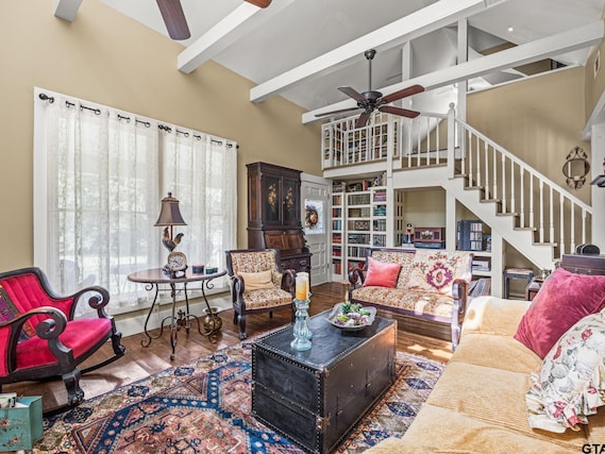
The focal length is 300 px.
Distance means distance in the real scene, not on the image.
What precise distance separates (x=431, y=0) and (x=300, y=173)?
11.5 ft

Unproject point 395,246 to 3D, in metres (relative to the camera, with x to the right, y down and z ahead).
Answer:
(1.65, 0.34, 5.37)

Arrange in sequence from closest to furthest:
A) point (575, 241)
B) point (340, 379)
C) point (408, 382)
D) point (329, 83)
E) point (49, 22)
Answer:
point (340, 379)
point (408, 382)
point (49, 22)
point (575, 241)
point (329, 83)

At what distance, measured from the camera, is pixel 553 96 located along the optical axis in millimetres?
4761

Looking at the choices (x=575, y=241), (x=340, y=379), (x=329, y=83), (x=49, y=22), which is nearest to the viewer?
(x=340, y=379)

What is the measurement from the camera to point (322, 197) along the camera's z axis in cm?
611

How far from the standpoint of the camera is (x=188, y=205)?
3712 millimetres

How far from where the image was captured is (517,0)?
3.97 m

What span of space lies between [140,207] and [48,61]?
5.12 feet

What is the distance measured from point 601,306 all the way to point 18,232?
13.7 feet

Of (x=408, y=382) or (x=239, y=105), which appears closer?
(x=408, y=382)

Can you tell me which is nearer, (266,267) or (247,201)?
(266,267)

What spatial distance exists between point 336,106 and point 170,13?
3.42m

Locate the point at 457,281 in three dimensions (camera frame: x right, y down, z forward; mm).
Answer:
(1502, 525, 2927)

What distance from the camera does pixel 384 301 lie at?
3307 millimetres

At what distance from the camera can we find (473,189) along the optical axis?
4.37 metres

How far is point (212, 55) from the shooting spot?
3431mm

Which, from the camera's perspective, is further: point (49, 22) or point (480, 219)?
point (480, 219)

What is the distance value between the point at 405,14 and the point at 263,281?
490cm

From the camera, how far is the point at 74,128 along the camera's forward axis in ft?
9.17

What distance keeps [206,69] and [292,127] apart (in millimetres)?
1845

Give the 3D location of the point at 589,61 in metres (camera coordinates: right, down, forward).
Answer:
(3.88, -2.24, 4.13)

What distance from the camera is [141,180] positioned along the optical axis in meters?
3.29
